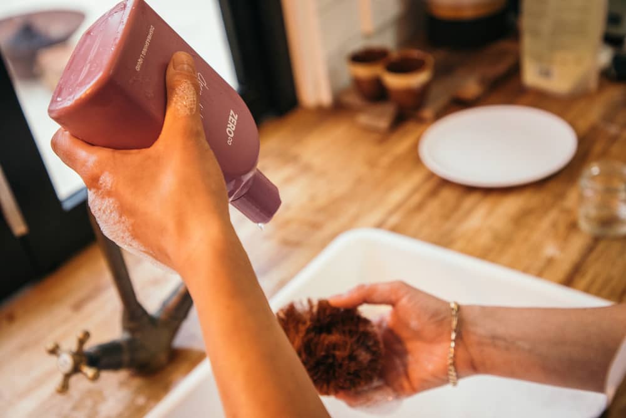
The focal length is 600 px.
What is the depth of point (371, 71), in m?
1.242
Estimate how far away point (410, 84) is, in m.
1.183
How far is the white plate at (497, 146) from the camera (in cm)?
107.9
